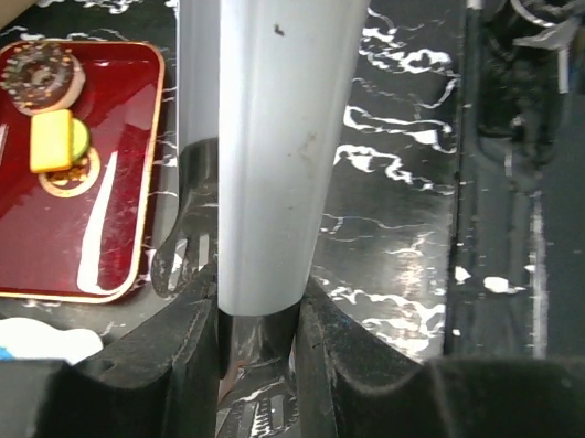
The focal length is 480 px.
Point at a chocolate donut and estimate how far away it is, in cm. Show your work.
Location: (41, 76)
Edges: (0, 85), (81, 69)
Size in the image = √((81 - 0)² + (85 - 69)²) = 83 px
True size ≈ 7.3 cm
Distance from the camera = focal length · true size / size in the image = 480 · 7.3 / 83 = 42.2 cm
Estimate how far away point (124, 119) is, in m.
0.440
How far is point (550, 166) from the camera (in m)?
0.407
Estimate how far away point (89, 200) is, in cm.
42.3
